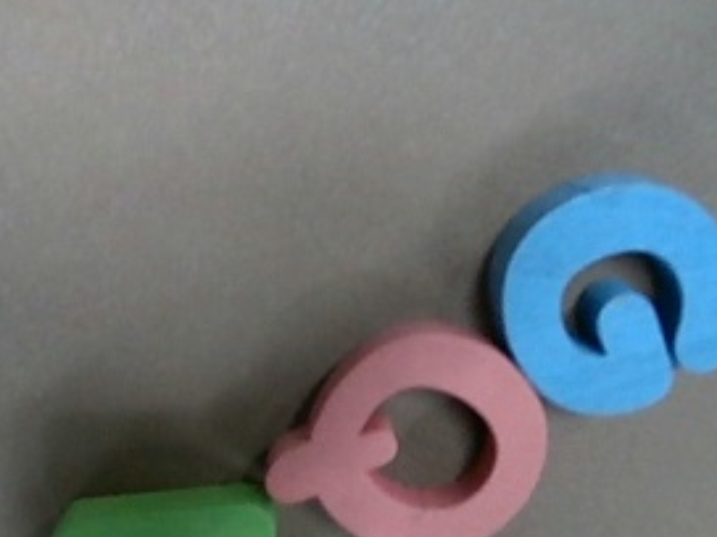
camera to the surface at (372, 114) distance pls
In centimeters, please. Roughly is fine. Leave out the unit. 14
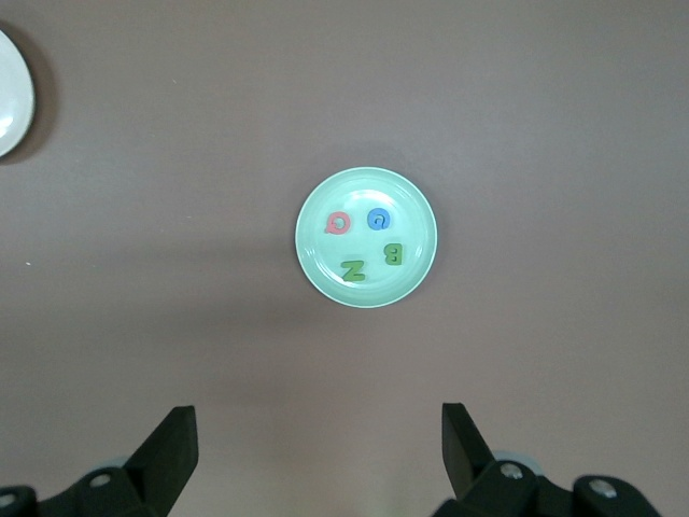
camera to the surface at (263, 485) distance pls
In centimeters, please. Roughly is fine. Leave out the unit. 68
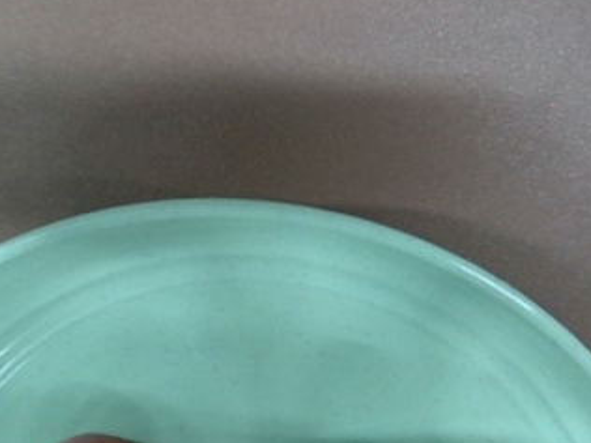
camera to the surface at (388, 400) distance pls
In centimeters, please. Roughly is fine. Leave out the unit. 16
